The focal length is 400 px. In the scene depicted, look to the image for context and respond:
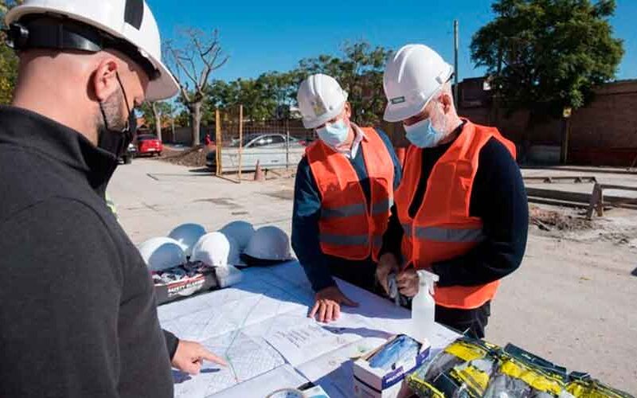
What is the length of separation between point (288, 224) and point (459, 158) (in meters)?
5.65

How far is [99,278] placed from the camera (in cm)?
63

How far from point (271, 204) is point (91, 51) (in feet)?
28.1

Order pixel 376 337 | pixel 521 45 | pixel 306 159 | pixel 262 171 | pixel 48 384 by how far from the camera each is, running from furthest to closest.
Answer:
1. pixel 521 45
2. pixel 262 171
3. pixel 306 159
4. pixel 376 337
5. pixel 48 384

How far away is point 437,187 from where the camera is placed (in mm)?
1693

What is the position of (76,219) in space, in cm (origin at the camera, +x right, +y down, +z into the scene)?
(-38, 3, 63)

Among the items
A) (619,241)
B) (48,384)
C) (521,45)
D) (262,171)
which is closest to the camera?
(48,384)

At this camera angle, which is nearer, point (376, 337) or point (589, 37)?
point (376, 337)

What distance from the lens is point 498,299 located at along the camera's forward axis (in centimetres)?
403

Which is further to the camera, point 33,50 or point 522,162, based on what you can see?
point 522,162

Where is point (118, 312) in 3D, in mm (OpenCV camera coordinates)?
(-351, 199, 702)

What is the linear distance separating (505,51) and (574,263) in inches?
668

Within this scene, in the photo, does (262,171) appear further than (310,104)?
Yes

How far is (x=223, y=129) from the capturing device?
1675 centimetres

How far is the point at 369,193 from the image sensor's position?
2.28m

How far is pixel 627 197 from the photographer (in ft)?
25.5

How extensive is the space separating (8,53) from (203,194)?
696 centimetres

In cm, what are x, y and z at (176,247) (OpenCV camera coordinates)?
(-83, 29, 235)

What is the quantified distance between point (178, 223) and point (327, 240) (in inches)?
238

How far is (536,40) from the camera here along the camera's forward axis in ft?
58.4

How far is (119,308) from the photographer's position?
28.2 inches

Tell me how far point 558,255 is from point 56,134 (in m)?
5.94

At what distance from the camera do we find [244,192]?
442 inches
